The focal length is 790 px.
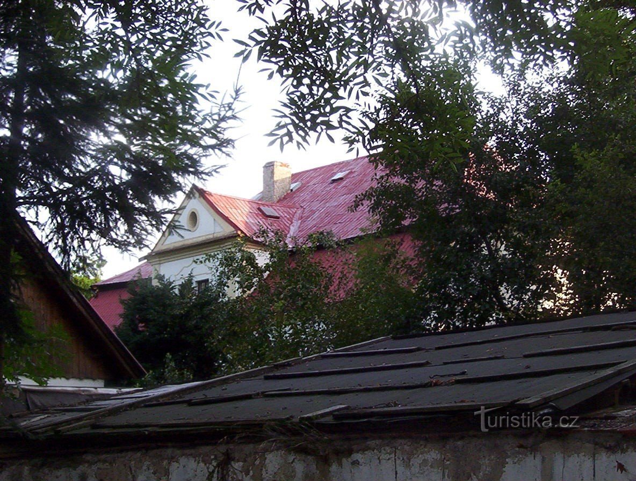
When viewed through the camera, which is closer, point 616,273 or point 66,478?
point 66,478

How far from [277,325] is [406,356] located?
33.2 ft

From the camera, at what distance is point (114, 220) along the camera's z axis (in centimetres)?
838

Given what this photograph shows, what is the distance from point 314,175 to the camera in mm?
33688

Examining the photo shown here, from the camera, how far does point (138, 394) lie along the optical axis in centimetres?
960

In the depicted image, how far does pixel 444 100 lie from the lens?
8.81 meters

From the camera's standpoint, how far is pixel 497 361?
6.92m

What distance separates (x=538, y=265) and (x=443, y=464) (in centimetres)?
1270

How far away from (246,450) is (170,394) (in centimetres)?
291

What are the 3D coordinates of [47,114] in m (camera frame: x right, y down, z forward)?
(-2.76, -1.29, 8.03)

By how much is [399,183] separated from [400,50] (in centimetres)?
1083

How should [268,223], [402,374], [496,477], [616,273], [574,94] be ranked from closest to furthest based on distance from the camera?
[496,477] → [402,374] → [616,273] → [574,94] → [268,223]

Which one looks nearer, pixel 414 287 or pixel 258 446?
pixel 258 446

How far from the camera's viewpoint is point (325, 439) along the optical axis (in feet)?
18.4

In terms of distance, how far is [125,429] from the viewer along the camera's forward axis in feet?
22.9

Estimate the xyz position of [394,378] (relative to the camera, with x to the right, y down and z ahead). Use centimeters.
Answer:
(68, 123, 701)

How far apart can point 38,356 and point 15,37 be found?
162 inches

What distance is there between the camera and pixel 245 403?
7199 mm

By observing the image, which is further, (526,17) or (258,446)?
(526,17)

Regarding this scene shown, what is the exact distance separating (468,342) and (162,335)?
674 inches

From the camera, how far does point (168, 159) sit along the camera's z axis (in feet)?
28.1

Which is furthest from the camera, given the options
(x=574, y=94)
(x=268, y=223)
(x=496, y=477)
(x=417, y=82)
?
(x=268, y=223)

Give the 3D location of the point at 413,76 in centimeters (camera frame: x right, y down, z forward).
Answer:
(106, -182, 871)
